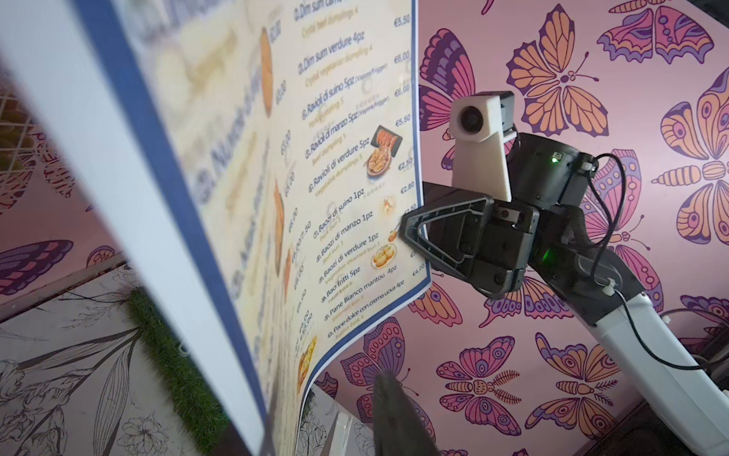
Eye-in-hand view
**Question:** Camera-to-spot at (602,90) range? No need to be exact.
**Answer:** 62 cm

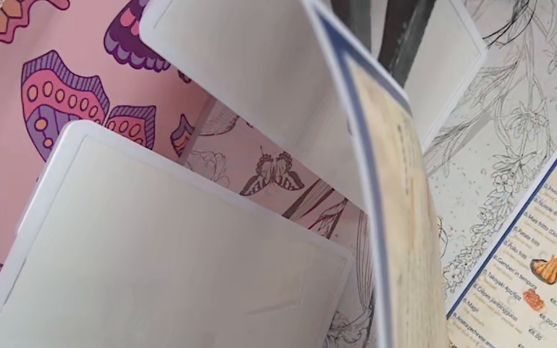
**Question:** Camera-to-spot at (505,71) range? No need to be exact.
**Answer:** 53 cm

